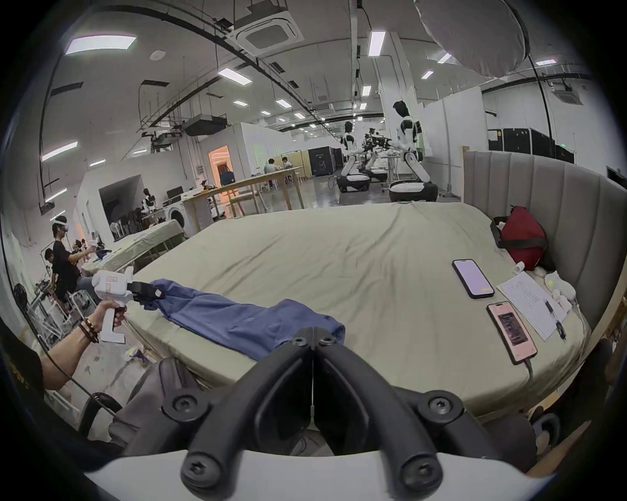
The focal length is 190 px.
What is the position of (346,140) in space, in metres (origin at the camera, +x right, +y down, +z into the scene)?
(0.672, -2.255, 3.305)

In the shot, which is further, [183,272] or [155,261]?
[155,261]

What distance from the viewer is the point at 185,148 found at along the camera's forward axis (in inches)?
230.13

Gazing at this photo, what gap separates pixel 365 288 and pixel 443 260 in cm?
27.9

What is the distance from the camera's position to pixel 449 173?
2488 millimetres

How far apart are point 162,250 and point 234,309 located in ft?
7.574

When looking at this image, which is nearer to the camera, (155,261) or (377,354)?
(377,354)

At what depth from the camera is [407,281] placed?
1.452ft

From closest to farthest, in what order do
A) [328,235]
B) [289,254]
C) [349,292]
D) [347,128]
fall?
[349,292]
[289,254]
[328,235]
[347,128]

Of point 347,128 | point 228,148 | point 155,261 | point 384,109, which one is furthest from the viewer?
point 228,148

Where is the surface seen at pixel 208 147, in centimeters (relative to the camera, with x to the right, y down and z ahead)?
(-457.0, -449.7, 638.7)

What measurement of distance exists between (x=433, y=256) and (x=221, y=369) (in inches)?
25.34

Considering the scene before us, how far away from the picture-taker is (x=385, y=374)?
0.249 meters

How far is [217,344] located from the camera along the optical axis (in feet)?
1.148

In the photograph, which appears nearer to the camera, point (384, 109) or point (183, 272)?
point (183, 272)

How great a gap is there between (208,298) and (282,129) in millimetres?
8800

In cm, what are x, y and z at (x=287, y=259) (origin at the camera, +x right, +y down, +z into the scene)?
(-9.2, 3.1, 65.5)

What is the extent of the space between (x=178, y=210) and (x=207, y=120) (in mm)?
4971

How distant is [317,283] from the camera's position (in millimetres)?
504

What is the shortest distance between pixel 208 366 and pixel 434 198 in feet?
9.268

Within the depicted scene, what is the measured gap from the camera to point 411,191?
7.167 ft

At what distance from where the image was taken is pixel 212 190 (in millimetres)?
2144

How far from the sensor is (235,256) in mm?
760
